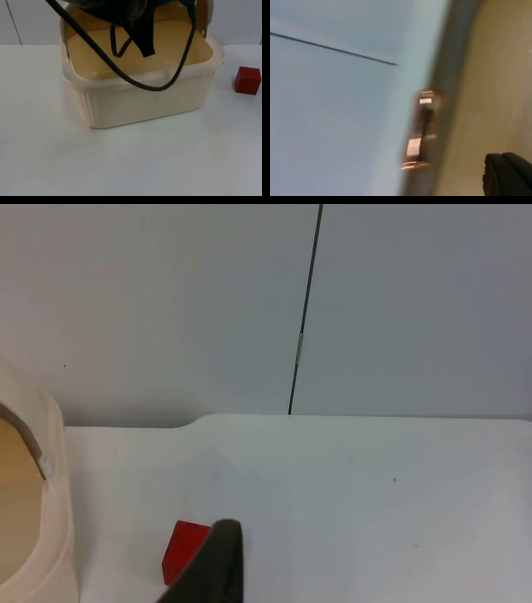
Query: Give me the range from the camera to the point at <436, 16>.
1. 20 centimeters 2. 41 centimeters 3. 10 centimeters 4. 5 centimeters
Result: 2
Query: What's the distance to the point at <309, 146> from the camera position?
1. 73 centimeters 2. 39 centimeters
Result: 2
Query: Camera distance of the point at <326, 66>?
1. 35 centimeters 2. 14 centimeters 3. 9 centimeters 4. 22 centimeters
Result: 1
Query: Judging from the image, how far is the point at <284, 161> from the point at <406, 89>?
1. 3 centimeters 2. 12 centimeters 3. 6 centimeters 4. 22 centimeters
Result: 4
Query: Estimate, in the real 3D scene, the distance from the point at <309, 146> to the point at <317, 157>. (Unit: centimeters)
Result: 3 centimeters
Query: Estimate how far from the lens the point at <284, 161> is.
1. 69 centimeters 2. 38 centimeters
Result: 2
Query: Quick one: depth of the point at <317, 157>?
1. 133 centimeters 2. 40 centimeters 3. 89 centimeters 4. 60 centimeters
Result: 2
